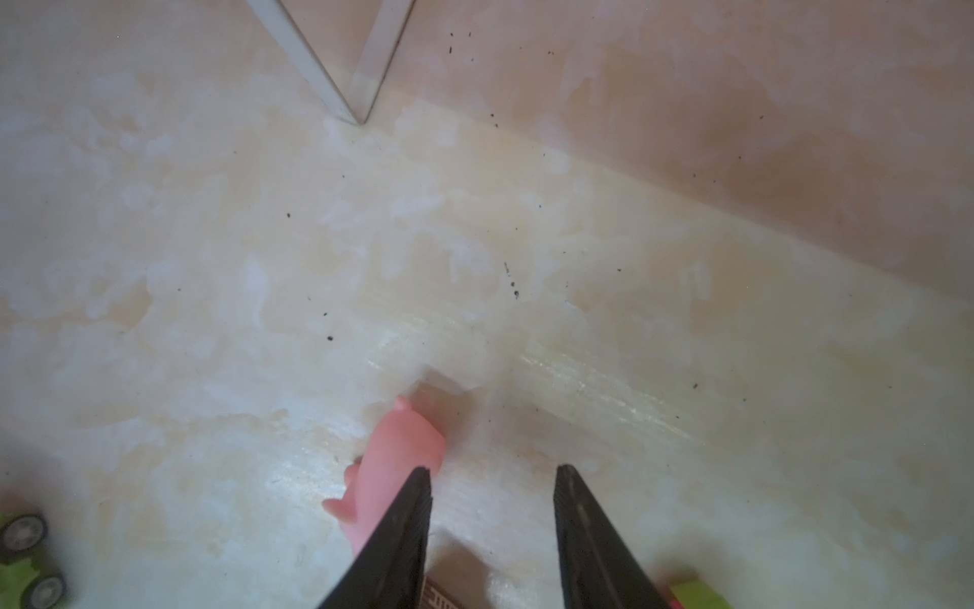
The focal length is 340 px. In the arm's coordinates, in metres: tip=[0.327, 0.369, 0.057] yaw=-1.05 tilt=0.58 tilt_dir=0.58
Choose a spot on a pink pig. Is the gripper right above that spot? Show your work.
Pink pig: pixel (407, 445)
Going straight down, the gripper lands at: (491, 436)
Offset right in the picture: about -0.030 m
Offset up in the picture: about 0.001 m
Picture right, in the arm's axes = (cos(yaw), sin(yaw)) = (cos(-1.05), sin(-1.05)) = (0.498, -0.867)
Picture up, in the arm's axes = (-sin(yaw), cos(yaw)) = (0.867, 0.498)
Move = offset right * picture right + offset up * picture up = -0.030 * (0.498, -0.867) + 0.001 * (0.867, 0.498) = (-0.014, 0.027) m
Goal = tip + move = (0.327, 0.369) + (-0.014, 0.027) = (0.313, 0.396) m
Length of the move = sqrt((-0.014)^2 + 0.027^2) = 0.030 m
Lined up (within 0.02 m)? 0.030 >= 0.02, so no
